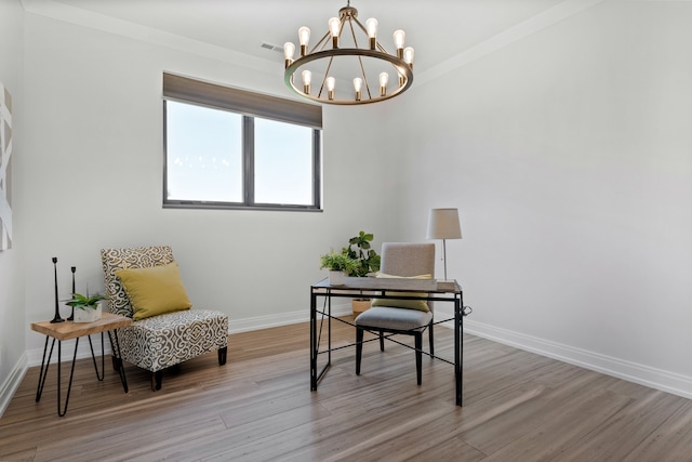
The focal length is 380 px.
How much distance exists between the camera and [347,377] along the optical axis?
278cm

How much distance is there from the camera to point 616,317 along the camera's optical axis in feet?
9.37

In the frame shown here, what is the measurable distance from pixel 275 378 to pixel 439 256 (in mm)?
2322

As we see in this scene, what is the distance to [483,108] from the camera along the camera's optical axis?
12.6 ft

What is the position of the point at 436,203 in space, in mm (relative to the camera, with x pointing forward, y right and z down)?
(4367, 1046, -313)

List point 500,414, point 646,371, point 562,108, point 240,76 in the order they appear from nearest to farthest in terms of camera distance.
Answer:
point 500,414
point 646,371
point 562,108
point 240,76

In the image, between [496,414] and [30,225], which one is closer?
[496,414]

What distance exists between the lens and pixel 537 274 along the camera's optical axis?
11.1 feet

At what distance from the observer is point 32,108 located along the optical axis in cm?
301

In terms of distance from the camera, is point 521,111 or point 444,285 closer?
point 444,285

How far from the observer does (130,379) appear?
9.11 feet

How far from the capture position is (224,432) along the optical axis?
6.70 feet

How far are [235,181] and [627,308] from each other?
12.2 feet

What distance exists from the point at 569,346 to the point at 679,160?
160 centimetres

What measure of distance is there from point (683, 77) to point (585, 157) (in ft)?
2.47

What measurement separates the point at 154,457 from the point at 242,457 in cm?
42

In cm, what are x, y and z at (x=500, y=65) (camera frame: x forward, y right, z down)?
(370, 151, -163)

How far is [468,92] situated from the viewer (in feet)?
13.1

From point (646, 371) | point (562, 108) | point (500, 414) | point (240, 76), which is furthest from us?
point (240, 76)

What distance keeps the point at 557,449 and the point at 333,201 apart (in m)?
3.37

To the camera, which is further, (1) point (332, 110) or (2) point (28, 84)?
(1) point (332, 110)

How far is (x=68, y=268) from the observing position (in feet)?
10.4

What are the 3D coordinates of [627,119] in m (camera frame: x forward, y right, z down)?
(2.80, 2.09, -0.83)
